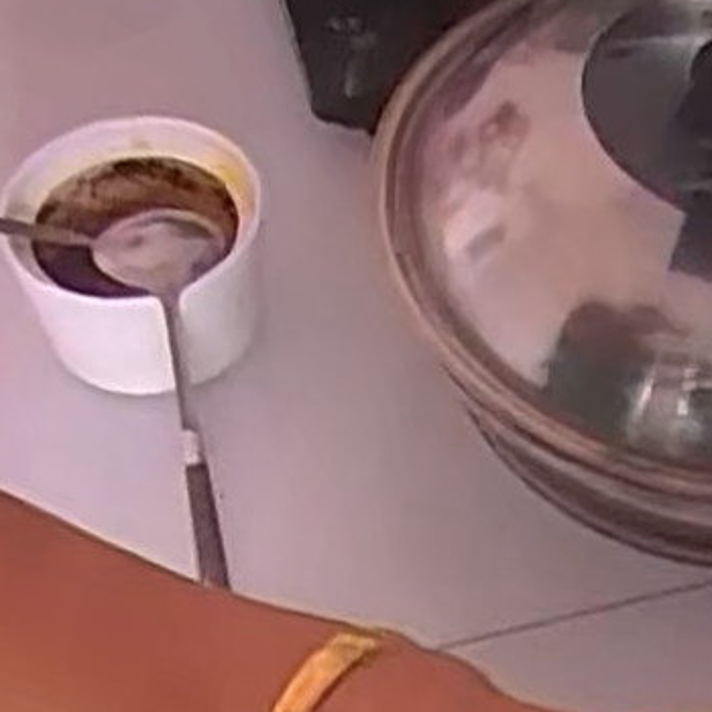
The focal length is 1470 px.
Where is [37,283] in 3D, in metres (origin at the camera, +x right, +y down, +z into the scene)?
(-0.154, -0.036, 0.741)

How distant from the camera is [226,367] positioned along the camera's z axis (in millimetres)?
781

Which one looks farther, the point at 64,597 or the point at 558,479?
the point at 558,479

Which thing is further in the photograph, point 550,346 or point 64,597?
point 550,346

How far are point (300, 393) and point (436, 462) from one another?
8.7 cm

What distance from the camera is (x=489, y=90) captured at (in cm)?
78.7

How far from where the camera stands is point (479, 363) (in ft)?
2.182

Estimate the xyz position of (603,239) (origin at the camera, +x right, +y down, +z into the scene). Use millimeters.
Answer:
(114, -54, 669)

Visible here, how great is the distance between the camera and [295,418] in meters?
0.812

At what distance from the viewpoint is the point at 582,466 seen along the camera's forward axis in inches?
24.82

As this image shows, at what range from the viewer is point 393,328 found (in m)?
0.723

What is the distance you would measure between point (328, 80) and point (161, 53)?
196 millimetres

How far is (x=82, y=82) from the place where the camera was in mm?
1124

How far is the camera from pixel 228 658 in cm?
31.3

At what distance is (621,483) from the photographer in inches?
24.67

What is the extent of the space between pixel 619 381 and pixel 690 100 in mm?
183

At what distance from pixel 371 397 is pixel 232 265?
10.0cm

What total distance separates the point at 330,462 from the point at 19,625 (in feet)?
1.605

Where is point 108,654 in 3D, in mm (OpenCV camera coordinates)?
(-51, 62, 319)

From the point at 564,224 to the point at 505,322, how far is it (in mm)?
55
